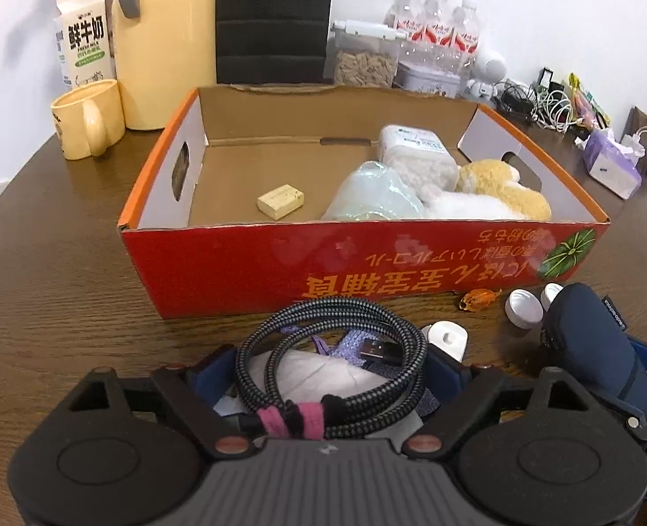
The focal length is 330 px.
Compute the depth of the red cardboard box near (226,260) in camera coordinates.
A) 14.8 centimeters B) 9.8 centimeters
A
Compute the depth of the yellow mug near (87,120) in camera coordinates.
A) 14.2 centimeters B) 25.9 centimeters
B
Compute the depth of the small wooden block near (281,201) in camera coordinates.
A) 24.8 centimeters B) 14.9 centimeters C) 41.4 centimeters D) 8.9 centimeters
A
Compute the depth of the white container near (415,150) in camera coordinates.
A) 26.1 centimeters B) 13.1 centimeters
A
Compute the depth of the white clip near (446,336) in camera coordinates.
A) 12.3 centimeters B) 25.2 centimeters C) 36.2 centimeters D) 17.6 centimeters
D
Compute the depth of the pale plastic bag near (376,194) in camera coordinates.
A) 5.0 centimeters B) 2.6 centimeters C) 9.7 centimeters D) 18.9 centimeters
D
